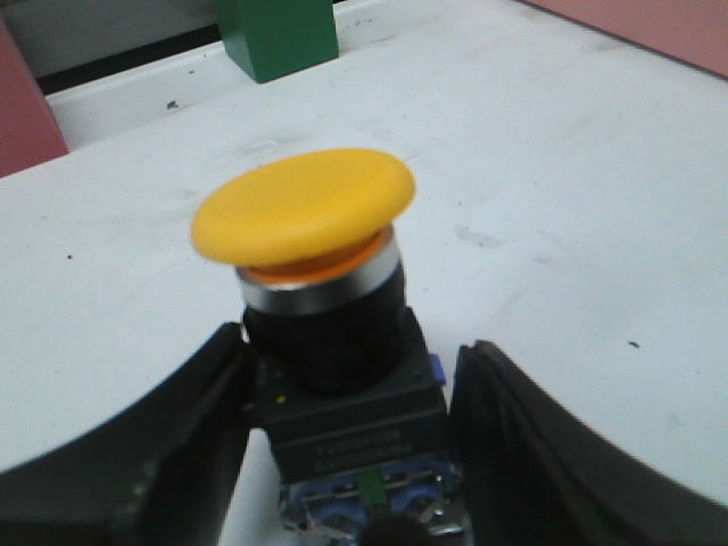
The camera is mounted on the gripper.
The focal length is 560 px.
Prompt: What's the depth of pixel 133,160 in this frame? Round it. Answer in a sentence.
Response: I'd say 10 in.

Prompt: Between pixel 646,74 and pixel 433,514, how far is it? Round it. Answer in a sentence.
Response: I get 9 in.

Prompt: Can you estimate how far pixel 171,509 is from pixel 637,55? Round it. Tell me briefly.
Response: Roughly 11 in.

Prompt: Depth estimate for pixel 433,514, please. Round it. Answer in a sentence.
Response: Pixel 433,514 sits about 4 in away.

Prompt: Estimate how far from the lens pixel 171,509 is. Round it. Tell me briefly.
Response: Estimated at 3 in.

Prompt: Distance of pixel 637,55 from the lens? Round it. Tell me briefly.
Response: Roughly 11 in from the viewpoint.

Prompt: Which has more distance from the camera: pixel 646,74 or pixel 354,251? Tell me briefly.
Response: Looks like pixel 646,74.

